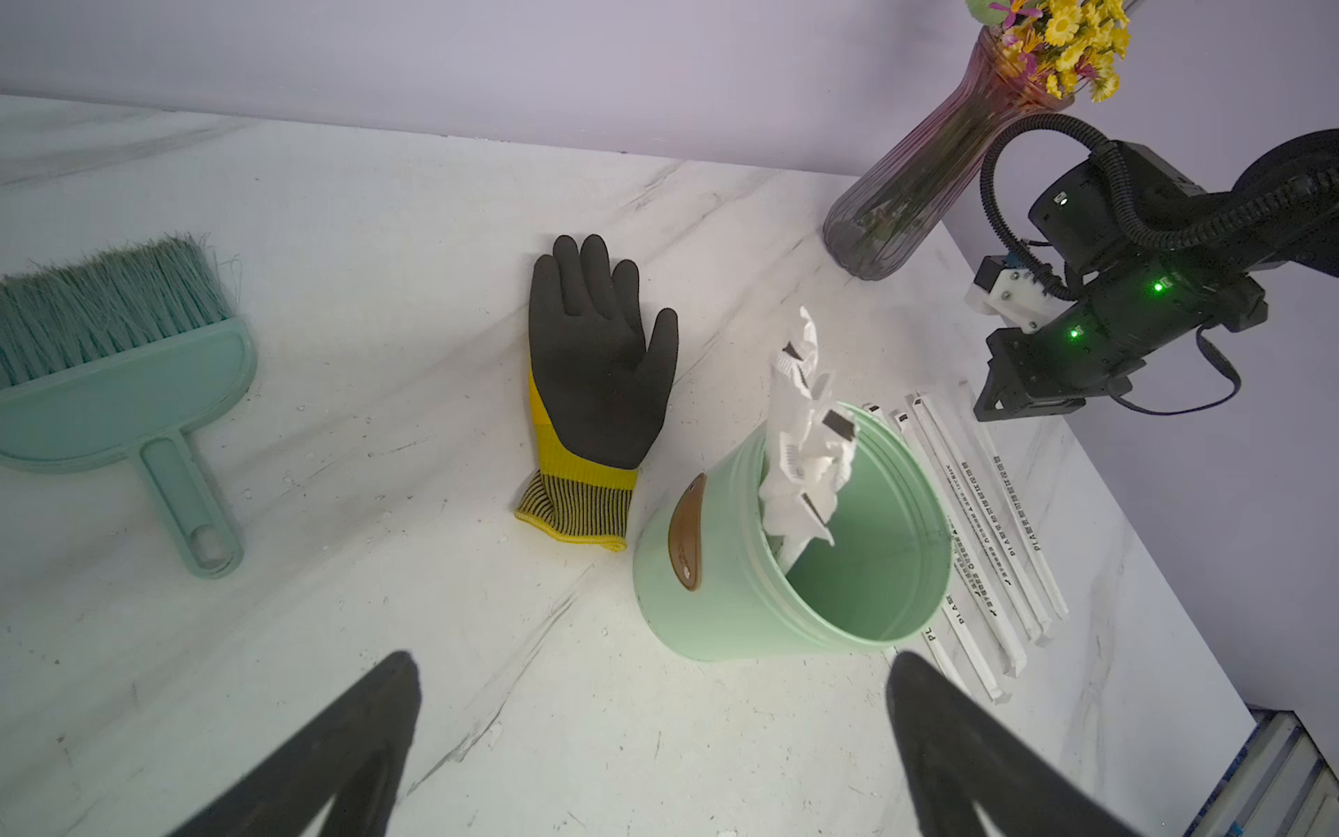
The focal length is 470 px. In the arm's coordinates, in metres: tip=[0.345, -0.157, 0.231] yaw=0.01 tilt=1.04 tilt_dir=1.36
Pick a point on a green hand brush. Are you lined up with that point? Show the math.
Green hand brush: pixel (127, 353)
Spot straight below the gripper: (530, 697)
Error right in the picture ~ -0.239 m
Error up in the picture ~ 0.153 m
Picture right, in the arm's axes = (cos(yaw), sin(yaw)) = (cos(0.01), sin(0.01)) = (1.000, 0.010)
Picture up, in the arm's axes = (-sin(yaw), cos(yaw)) = (-0.010, 1.000)
Move = error right * picture right + error up * picture up = -0.239 * (1.000, 0.010) + 0.153 * (-0.010, 1.000) = (-0.241, 0.151) m
Goal = tip + move = (0.345, -0.157) + (-0.241, 0.151) = (0.104, -0.006) m
Length of the move = sqrt((-0.241)**2 + 0.151**2) = 0.284 m
Lined up (within 0.02 m)? 0.284 >= 0.02, so no
